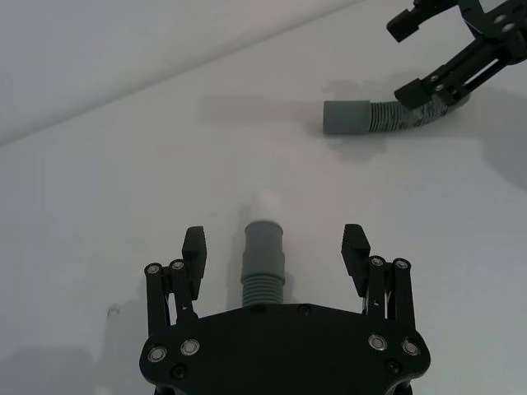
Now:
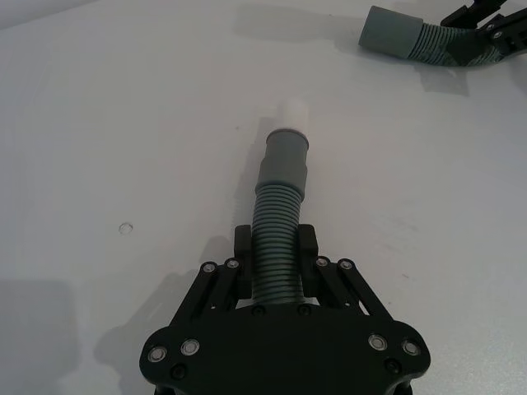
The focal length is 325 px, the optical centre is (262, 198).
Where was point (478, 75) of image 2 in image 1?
[429, 147]
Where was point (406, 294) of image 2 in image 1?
hidden
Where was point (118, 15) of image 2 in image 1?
[117, 117]
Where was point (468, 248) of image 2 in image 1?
[421, 319]
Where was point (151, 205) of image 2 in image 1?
[135, 291]
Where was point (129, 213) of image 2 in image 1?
[116, 299]
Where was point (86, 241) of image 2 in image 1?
[77, 328]
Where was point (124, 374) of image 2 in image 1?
out of view
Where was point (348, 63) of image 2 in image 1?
[312, 146]
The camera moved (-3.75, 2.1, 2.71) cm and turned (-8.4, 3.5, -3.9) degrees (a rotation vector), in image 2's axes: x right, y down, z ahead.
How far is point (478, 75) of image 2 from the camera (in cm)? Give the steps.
Same point in image 1: (429, 147)
Lens distortion: small
Corrected for the turn = (429, 147) rotated by (8.4, -3.5, 3.9) degrees = (414, 110)
Shift in x = 414 − 478 = -64 px
Pixels from centre = 414 − 262 = 152 px
Depth = (focal length × move right − pixels from centre × move ahead) ÷ shift = (325 × (-3.75) − 152 × 2.71) ÷ (-64) = (-1218.75 − 411.92) ÷ (-64) = -1630.67 ÷ (-64) = 25.5 cm
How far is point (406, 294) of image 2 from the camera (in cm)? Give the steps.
Same point in image 1: hidden, so can't triangulate
Depth ≈ 17.0 cm
